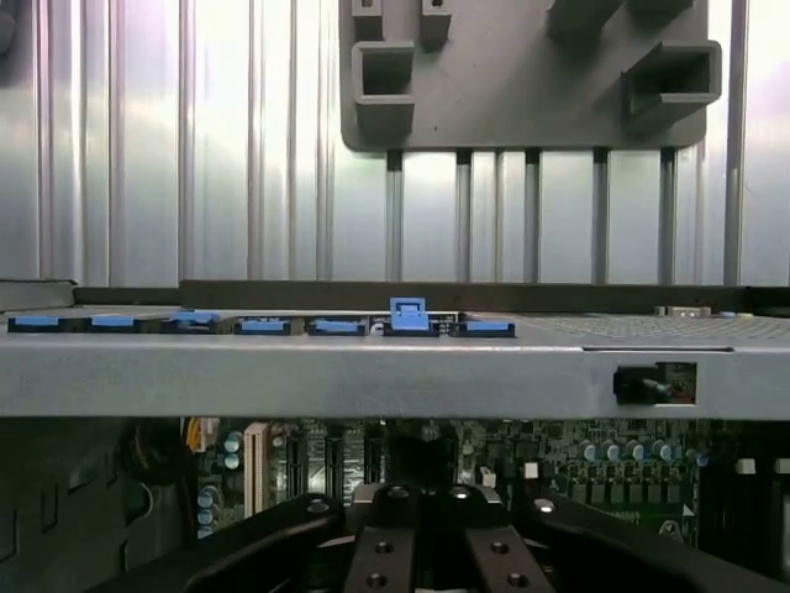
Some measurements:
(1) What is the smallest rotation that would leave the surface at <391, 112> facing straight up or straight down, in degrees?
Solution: 86
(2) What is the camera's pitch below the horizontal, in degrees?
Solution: 88
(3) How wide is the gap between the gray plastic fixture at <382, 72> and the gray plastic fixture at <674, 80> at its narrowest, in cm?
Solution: 11.7
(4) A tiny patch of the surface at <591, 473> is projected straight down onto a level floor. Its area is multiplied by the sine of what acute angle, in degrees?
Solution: 88
